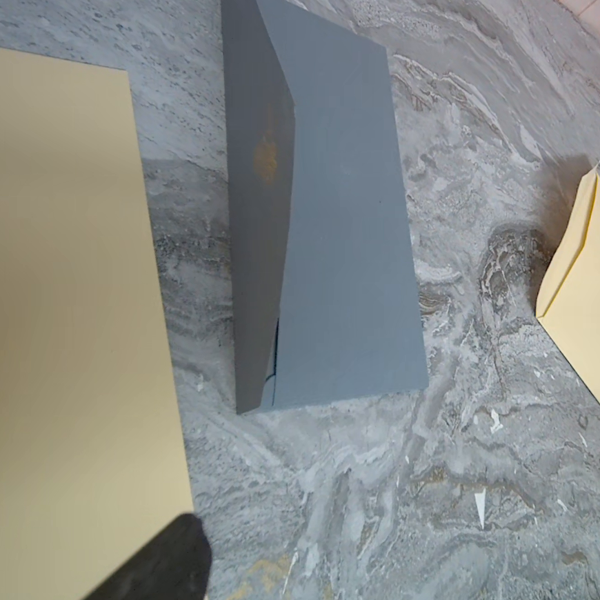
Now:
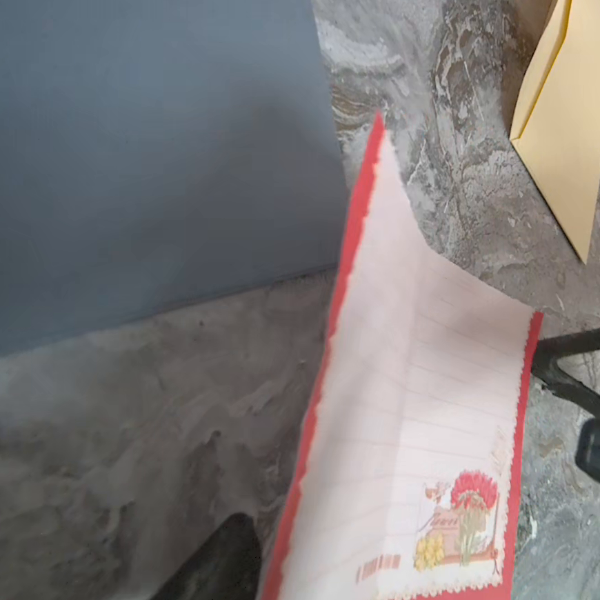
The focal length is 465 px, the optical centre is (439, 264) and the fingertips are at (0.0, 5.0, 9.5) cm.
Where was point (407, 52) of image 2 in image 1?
[463, 269]
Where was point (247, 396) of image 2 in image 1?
[365, 453]
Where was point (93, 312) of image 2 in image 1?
[310, 397]
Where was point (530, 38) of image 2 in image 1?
[553, 250]
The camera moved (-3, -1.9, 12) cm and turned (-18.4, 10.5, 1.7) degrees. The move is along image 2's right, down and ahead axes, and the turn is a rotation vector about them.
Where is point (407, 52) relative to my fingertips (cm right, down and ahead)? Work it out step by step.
In image 1: (463, 269)
Lens distortion: small, but non-square pixels can throw off triangulation
Estimated depth ≈ 18.6 cm
Right of the camera ≈ -1.3 cm
Down from the camera ≈ -8.0 cm
Offset = (right, down, depth) − fingertips = (-1.3, -8.0, 18.6) − (0.0, 5.0, 9.5) = (-1.3, -13.0, 9.1) cm
Is that point where the fingertips would close? no
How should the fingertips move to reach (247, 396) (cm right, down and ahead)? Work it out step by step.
In image 1: (365, 453)
Lens distortion: small, but non-square pixels can throw off triangulation
Estimated depth ≈ 12.3 cm
Right of the camera ≈ -5.1 cm
Down from the camera ≈ 3.3 cm
Offset = (right, down, depth) − fingertips = (-5.1, 3.3, 12.3) − (0.0, 5.0, 9.5) = (-5.1, -1.7, 2.8) cm
Is that point where the fingertips would close? no
